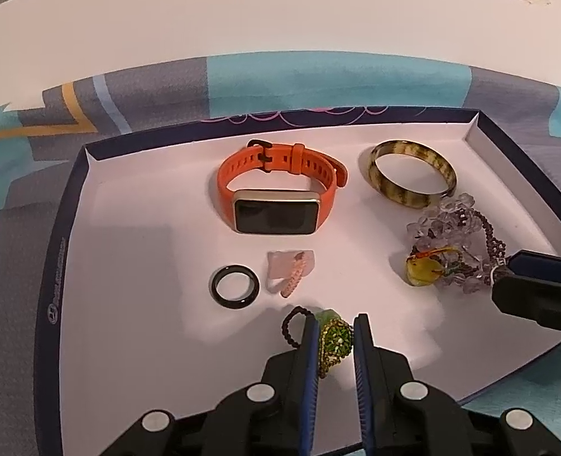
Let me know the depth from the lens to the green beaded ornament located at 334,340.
Roughly 0.125 m.
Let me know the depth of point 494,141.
Roughly 0.227 m.
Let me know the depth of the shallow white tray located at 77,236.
Roughly 0.160 m.
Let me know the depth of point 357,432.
Roughly 0.114 m.
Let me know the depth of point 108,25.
Roughly 0.209 m.
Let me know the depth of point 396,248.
Roughly 0.175 m.
